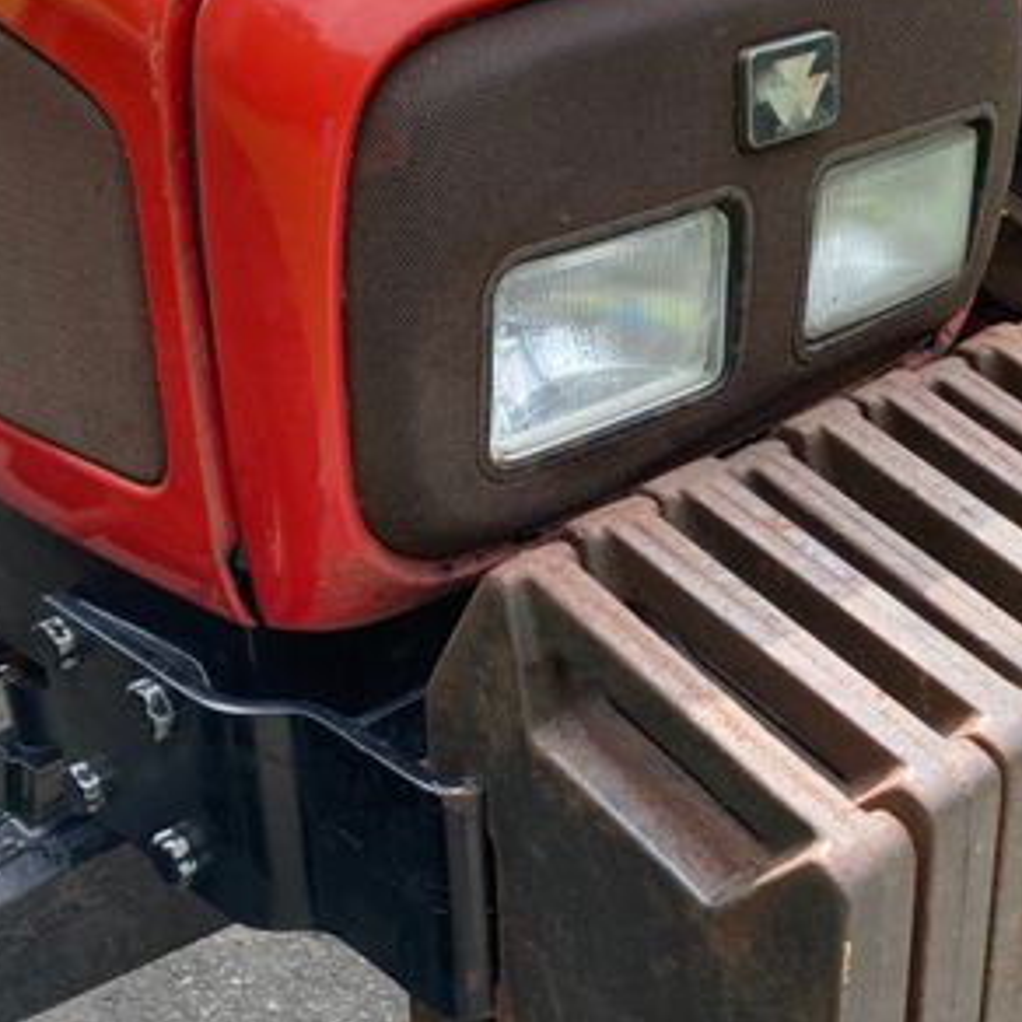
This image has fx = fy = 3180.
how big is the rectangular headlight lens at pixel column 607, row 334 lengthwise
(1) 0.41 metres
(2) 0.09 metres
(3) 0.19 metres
3
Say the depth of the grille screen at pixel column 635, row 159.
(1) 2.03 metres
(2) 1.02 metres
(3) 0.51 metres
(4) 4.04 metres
1
